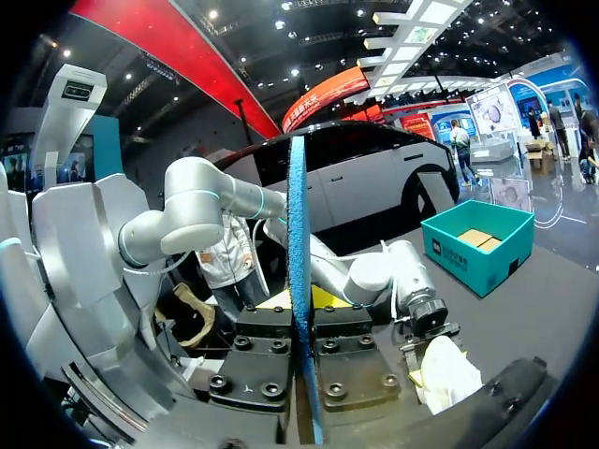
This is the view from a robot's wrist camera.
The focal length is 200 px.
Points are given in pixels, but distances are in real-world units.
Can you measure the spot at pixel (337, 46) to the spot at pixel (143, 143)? 6.71 m
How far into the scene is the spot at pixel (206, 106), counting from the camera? 4.93 m
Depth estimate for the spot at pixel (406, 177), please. 2.53 m
